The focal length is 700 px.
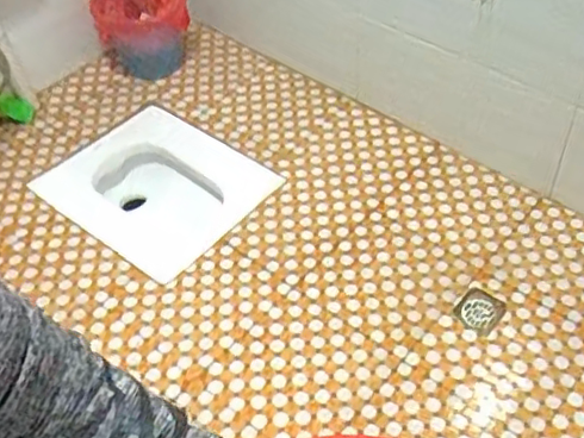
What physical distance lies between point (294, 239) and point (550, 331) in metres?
0.607

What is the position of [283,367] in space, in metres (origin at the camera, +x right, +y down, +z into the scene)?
(-0.018, 0.301, 1.415)

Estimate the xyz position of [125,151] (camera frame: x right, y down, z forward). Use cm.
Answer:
(-45.9, -18.6, 198.3)

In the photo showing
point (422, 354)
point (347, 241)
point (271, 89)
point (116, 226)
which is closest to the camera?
point (422, 354)

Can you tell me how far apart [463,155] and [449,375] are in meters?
0.647

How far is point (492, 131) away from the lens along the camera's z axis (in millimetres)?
1736

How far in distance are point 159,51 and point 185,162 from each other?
1.255ft

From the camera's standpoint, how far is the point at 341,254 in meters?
1.622

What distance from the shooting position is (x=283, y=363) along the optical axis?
4.661 ft

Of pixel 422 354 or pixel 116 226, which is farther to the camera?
pixel 116 226

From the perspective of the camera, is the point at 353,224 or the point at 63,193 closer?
the point at 353,224

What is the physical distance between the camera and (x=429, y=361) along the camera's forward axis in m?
1.407

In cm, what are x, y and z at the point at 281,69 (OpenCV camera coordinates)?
(-2.8, -43.5, 206.6)

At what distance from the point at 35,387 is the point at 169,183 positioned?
1.626 meters

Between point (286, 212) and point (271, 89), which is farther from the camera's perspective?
point (271, 89)

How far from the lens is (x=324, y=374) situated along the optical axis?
1.400 meters

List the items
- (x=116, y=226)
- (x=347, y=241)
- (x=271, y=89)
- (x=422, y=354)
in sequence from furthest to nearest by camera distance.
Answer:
(x=271, y=89), (x=116, y=226), (x=347, y=241), (x=422, y=354)

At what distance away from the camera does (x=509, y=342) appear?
1.422 metres

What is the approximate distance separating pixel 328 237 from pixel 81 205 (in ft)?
2.178

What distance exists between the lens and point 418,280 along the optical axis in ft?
5.110

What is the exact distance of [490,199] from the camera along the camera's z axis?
169.4 centimetres

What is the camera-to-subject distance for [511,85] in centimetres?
158.6

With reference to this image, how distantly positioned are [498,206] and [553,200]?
5.18 inches
